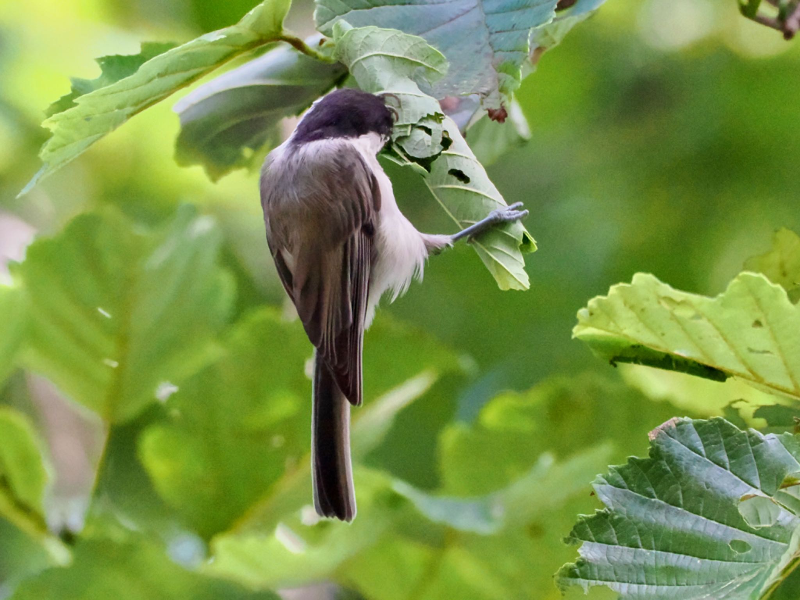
Relative to the camera, the small bird located at (341, 258) sits at a depth of 292 mm.
Of the spot at pixel (269, 83) and the leaf with holes located at (435, 141), the one in front from the camera's view is the leaf with holes located at (435, 141).
From where the picture was taken, the spot at pixel (217, 397) is about 409 mm away.
The z-distance from the camera to the spot at pixel (455, 470) is 435 mm.
The camera sees the spot at pixel (598, 421) at a depth of 434 mm.
The small bird located at (341, 258) lies at a distance from the leaf with holes located at (435, 141) of about 49 mm.
